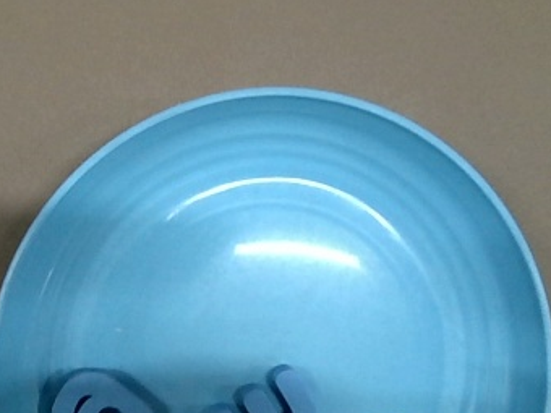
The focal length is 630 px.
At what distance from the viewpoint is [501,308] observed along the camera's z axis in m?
0.239

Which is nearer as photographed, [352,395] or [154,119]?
[154,119]

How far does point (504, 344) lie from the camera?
0.239 m

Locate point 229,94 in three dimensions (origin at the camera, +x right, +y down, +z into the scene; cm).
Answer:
(-1.6, -3.8, 21.1)

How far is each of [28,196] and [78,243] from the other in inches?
1.16

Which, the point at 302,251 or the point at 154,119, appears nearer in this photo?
the point at 154,119

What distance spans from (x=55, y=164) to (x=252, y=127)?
7.3cm

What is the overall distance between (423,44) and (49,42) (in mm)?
145

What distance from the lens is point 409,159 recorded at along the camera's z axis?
0.763 ft

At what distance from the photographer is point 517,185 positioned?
0.259m

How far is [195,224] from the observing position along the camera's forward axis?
0.229 m

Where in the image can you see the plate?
[386, 295]

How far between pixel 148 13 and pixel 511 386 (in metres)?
0.194

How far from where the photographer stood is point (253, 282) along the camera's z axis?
23.3cm

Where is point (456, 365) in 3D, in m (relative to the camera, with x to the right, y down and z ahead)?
(0.068, 0.060, 0.243)

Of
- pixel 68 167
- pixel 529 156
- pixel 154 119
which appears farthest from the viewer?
pixel 529 156

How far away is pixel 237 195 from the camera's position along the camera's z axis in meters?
0.231

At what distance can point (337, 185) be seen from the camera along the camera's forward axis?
0.237 m
